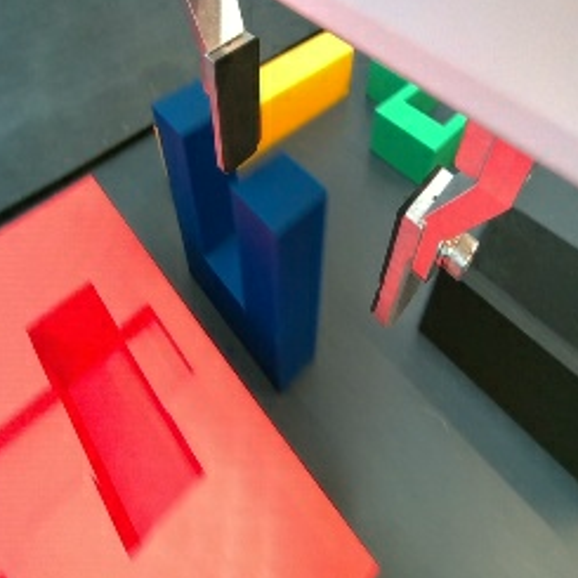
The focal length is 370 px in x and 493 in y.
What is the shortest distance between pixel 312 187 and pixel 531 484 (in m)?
0.17

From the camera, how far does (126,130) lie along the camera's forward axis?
1.091ft

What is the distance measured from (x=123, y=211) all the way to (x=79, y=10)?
0.457 ft

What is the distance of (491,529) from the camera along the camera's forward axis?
0.18 m

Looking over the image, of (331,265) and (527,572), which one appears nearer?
(527,572)

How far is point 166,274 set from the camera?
26.6 cm

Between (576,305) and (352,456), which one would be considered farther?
(576,305)

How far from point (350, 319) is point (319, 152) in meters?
0.14

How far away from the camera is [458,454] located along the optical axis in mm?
203

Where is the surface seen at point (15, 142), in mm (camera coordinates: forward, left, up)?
(289, 218, 88)

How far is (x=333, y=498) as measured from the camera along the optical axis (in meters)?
0.19

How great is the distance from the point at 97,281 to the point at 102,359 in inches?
1.82

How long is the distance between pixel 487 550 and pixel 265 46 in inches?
15.51

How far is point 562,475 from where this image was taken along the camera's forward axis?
0.648ft

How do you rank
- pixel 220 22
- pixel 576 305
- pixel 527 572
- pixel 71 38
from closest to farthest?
1. pixel 220 22
2. pixel 527 572
3. pixel 576 305
4. pixel 71 38

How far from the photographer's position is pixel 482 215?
0.09m

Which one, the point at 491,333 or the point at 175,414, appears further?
the point at 491,333

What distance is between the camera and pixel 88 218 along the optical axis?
0.699 ft

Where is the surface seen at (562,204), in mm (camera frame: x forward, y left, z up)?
(304, -224, 52)

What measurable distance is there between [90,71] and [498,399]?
1.197 feet

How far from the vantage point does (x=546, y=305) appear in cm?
23.6

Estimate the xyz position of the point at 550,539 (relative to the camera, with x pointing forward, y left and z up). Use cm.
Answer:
(18.3, -12.9, -9.3)

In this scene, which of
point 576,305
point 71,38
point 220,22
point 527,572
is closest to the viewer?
point 220,22
